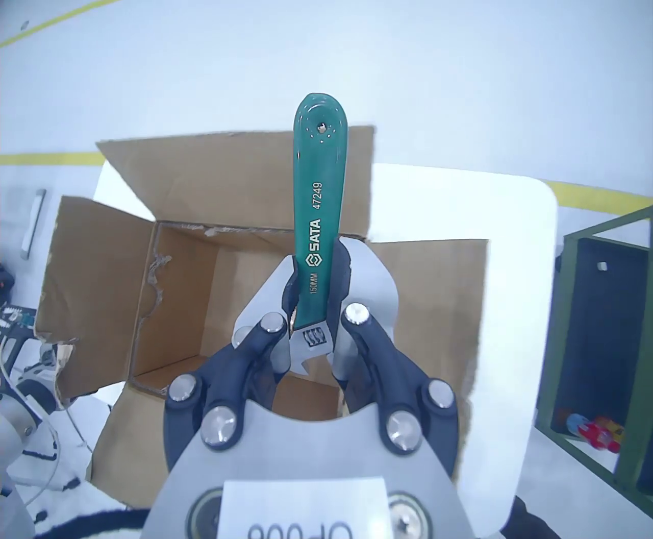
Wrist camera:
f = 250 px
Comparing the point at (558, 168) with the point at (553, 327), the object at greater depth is the point at (558, 168).
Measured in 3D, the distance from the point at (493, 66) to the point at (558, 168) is fifty-five centimetres.
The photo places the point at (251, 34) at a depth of one hundred thirty centimetres.
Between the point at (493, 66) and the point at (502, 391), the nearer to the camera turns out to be the point at (502, 391).
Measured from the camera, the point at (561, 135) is ninety-three centimetres away.
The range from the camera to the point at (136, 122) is one hundred thirty-nine centimetres.
